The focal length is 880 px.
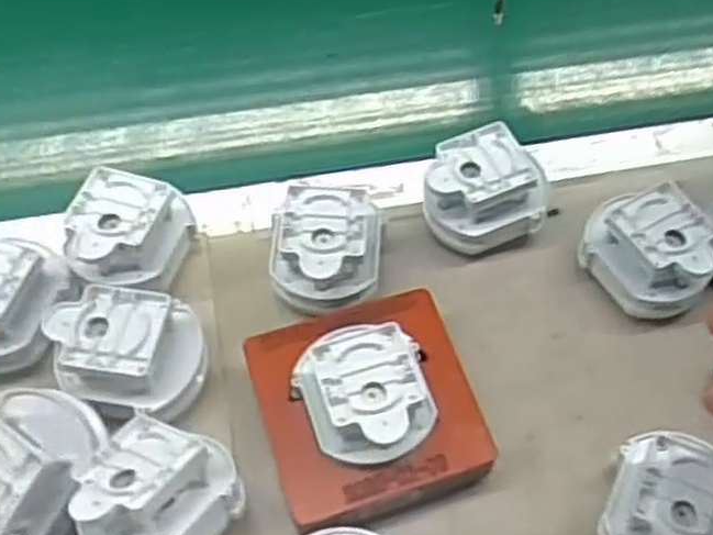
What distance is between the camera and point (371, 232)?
1.534 feet

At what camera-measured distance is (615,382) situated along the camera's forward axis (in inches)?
17.78

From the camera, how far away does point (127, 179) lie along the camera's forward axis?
0.470 metres

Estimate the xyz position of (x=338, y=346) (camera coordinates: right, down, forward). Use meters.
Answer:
(-0.008, 0.037, 0.407)

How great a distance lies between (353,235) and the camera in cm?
44.9

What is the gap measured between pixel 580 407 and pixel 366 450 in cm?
11.9

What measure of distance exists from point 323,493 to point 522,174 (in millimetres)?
196

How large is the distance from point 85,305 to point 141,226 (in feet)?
0.167

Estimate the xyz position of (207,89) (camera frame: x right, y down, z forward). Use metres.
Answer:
(-0.135, -0.161, 0.810)

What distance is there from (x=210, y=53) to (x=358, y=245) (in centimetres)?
40.2

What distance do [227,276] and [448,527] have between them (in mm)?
184

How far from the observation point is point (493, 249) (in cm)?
48.8

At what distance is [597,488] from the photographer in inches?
16.66

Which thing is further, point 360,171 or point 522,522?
point 360,171

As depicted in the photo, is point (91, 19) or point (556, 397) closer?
point (556, 397)

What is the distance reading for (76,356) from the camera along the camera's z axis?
416mm

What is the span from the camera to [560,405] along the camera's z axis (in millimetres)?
443

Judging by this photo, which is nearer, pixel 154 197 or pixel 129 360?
pixel 129 360

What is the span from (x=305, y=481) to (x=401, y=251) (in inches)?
6.03

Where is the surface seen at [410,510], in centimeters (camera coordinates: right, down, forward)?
(2.6, 11.7, 42.0)

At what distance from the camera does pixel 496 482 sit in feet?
1.405

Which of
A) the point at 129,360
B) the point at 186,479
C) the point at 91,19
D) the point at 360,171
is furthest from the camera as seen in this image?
the point at 91,19

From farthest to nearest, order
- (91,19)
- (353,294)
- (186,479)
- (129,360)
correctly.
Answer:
(91,19) → (353,294) → (129,360) → (186,479)
